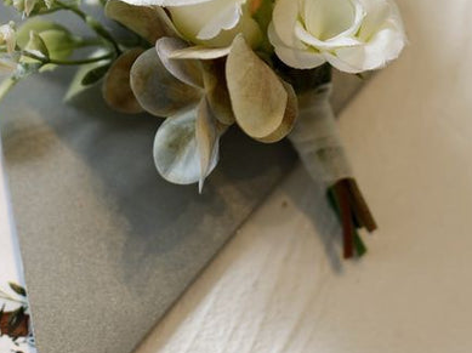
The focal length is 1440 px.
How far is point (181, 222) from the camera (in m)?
0.341
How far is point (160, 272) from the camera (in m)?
0.336
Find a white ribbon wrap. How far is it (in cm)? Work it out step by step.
Location: (319, 137)
Edge pixels: (308, 90), (329, 186)
Span in the image = sqrt((329 - 308)^2 + (186 - 90)^2) = 98 px
Physical span: about 2.3 cm
Depth = focal length * physical span / span in the image = 1440 * 2.3 / 98 = 33.8 cm
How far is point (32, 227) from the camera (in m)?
0.335
